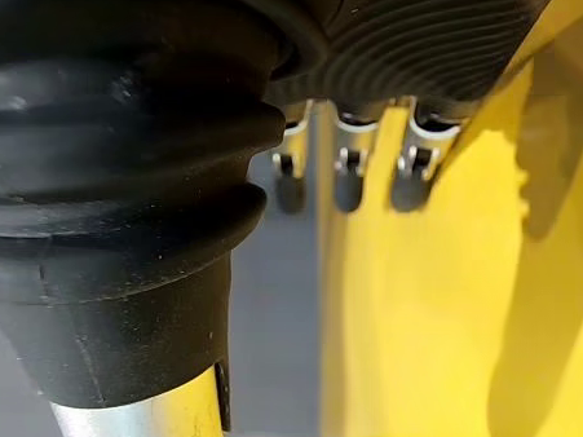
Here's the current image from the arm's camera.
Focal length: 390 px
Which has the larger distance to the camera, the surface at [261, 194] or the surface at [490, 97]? surface at [490, 97]
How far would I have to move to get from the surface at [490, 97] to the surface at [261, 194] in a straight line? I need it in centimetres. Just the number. 9.5
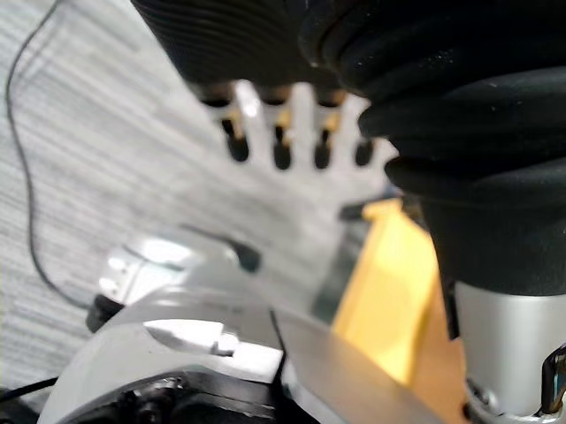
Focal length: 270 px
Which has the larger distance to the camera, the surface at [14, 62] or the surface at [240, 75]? surface at [14, 62]
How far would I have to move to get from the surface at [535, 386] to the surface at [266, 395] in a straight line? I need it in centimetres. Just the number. 7.5
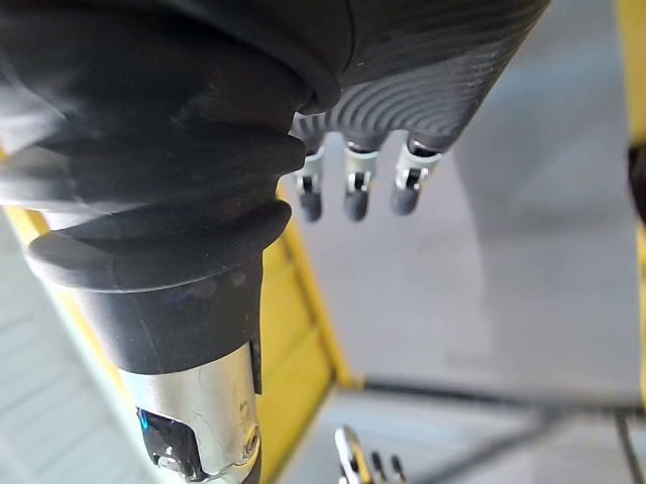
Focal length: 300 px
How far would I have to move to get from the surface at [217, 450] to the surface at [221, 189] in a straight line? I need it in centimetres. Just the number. 7.6
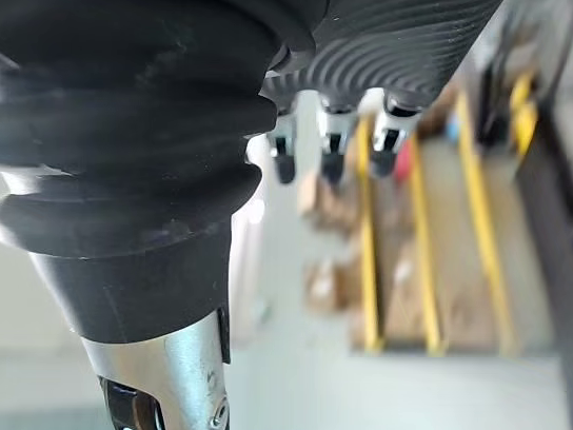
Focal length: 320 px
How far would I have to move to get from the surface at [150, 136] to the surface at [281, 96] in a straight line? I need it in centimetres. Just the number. 12.5
